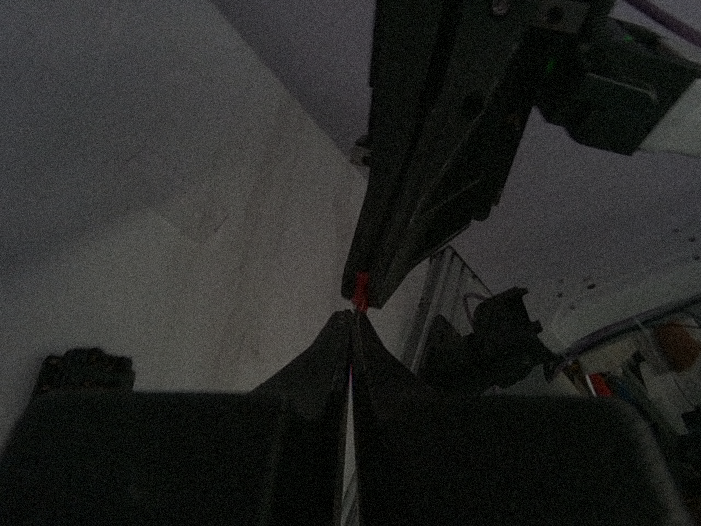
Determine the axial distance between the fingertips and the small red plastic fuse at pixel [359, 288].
1.3 centimeters
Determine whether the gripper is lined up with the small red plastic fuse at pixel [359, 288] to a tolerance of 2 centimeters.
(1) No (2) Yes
(2) Yes
